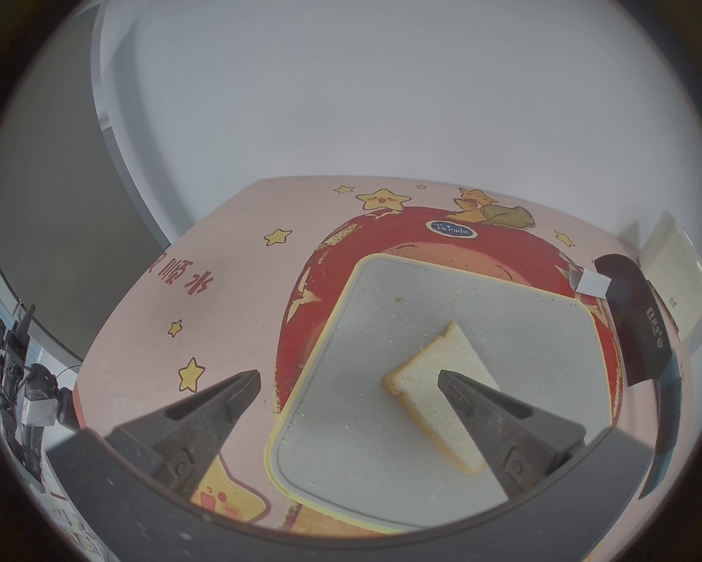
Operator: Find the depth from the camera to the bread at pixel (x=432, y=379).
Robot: About 9.7 centimeters.
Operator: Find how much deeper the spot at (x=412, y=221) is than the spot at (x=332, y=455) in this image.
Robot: About 15.0 centimeters.
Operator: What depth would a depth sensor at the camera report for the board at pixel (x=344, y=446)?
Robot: About 8.7 centimeters.
